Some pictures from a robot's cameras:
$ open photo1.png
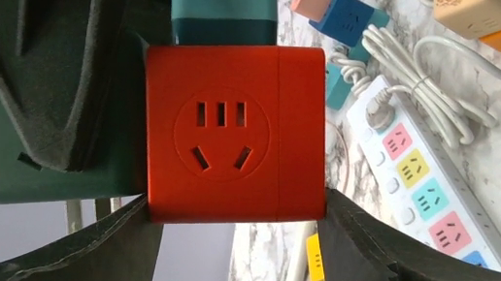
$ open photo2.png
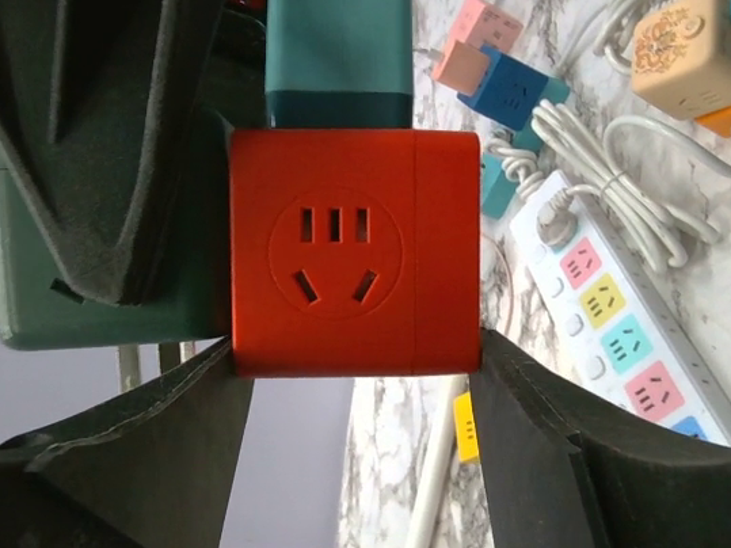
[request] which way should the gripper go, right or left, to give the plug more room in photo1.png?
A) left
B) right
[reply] A
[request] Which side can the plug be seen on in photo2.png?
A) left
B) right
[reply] B
